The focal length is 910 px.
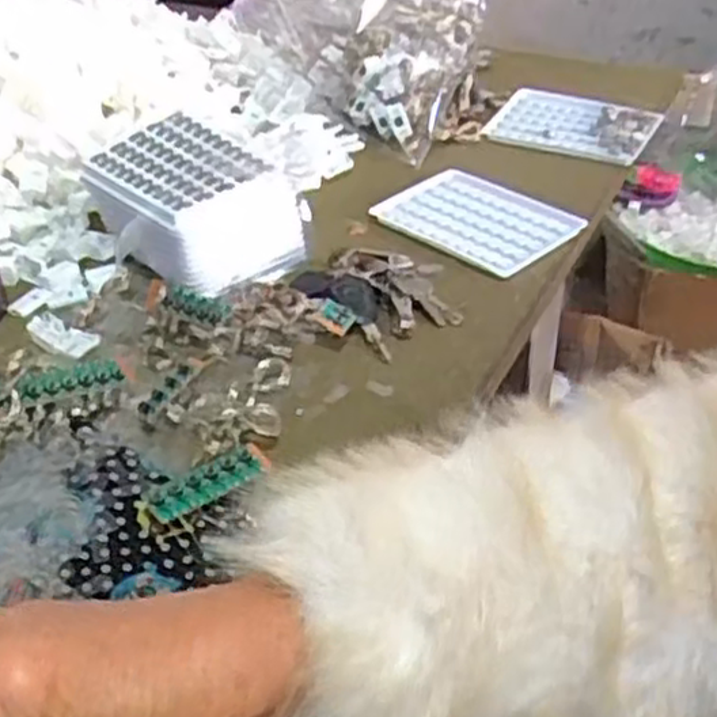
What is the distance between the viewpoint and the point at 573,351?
4.056ft

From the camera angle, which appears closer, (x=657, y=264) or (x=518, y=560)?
(x=518, y=560)

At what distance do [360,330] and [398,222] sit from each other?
13.7 cm

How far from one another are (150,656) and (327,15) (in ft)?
1.966

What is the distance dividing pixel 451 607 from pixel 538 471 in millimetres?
59

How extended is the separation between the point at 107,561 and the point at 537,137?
1.649 feet

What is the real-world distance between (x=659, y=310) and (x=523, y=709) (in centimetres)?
108.2

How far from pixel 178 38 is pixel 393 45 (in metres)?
0.208

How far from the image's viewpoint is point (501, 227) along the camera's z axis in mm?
639

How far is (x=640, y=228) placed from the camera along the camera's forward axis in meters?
1.356

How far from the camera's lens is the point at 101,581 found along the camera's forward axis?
1.338 ft

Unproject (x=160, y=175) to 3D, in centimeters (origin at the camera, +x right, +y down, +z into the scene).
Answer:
(-12.9, -11.9, 59.6)

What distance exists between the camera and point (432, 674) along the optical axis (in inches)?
10.70

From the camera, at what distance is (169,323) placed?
55.3cm

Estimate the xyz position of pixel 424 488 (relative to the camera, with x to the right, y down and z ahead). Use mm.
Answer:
(22, 43, 300)

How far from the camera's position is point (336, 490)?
1.008ft

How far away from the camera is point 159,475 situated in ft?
1.517

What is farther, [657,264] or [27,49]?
[657,264]

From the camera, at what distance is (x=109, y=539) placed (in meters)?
0.429

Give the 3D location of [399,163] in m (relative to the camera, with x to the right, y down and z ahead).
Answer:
(0.033, -0.155, 0.733)

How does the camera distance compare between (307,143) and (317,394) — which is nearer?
(317,394)

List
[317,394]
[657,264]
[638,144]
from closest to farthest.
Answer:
[317,394] < [638,144] < [657,264]

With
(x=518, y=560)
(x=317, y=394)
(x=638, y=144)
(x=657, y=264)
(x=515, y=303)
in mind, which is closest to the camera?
(x=518, y=560)
